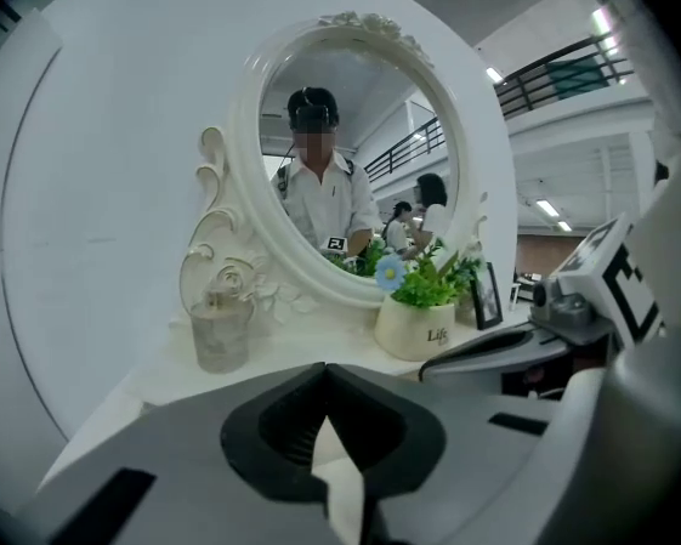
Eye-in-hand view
- Give me the direct distance from the spot at pixel (278, 314) to the spot at pixel (204, 210). (Unit: mm)
= 198
- Is it the spot at pixel (257, 300) or the spot at pixel (469, 329) that's farther from the camera?
= spot at pixel (469, 329)
- The spot at pixel (461, 346) or the spot at pixel (278, 314), which one's closer?
= spot at pixel (461, 346)
- Distance from the spot at pixel (257, 300) to the spot at pixel (469, 329) (mm)?
= 433
- what is distance of the spot at pixel (346, 319) to the camera
(Unit: mm)
= 324
- Quick sanity check: the spot at pixel (204, 210) more than 94 millimeters out from the camera?
= Yes.
- depth of the spot at pixel (390, 259)
(Unit: mm)
= 182
